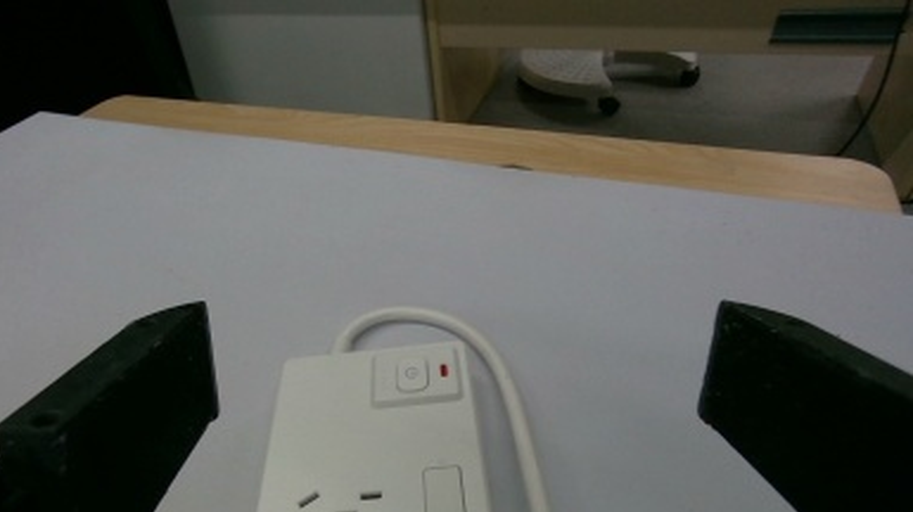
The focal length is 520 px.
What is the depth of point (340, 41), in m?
1.439
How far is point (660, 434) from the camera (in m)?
0.217
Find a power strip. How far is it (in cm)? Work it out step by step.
Pixel: (373, 494)
Opposite edges: (269, 455), (480, 455)
Size in pixels = 480 - 269 = 211 px
True size ≈ 8.3 cm
Distance = focal length · true size / size in pixels = 520 · 8.3 / 211 = 20.5 cm
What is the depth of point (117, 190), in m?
0.431
